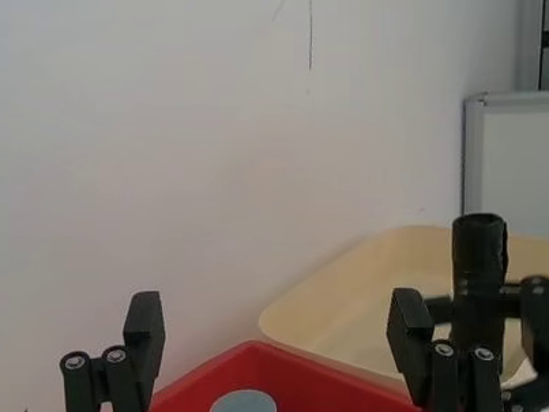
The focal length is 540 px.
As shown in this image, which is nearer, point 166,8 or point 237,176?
point 166,8

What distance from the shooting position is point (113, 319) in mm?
463

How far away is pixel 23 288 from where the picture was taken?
0.40m

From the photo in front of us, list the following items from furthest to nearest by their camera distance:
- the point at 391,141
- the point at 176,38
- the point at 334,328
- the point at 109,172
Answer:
the point at 391,141 > the point at 334,328 > the point at 176,38 > the point at 109,172

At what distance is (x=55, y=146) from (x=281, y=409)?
11.74 inches

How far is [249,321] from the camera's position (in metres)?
0.60

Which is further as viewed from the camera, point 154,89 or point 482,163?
point 482,163

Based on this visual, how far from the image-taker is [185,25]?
0.50 meters

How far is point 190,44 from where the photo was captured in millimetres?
501

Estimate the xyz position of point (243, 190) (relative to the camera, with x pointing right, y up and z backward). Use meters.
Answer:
(-0.033, 0.015, -0.571)

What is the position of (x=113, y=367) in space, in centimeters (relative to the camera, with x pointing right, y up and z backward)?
(-4.4, -4.4, -14.4)

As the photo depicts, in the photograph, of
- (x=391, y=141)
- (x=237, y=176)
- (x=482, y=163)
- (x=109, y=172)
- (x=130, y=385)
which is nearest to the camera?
(x=130, y=385)

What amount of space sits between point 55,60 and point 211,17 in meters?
0.17

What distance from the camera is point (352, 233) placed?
0.74 meters

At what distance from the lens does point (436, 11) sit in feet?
2.79

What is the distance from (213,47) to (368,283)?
14.04 inches

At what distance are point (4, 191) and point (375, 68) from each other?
1.682 ft

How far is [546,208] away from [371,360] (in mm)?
530

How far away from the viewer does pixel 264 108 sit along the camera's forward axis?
0.58 metres

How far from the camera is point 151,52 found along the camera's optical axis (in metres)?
0.47

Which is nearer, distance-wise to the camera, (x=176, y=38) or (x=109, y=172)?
(x=109, y=172)

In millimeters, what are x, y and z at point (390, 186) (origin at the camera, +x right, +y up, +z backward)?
(172, 28, -807)

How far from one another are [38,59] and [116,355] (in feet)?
1.04
